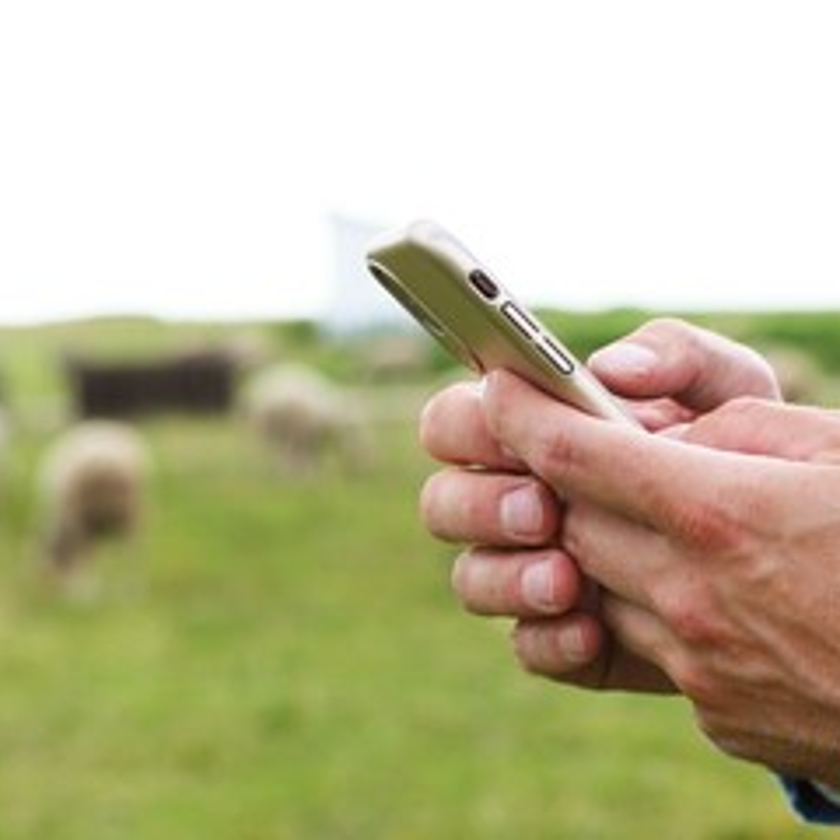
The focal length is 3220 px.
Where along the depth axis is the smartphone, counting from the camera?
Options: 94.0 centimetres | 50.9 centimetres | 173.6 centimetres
94.0 centimetres
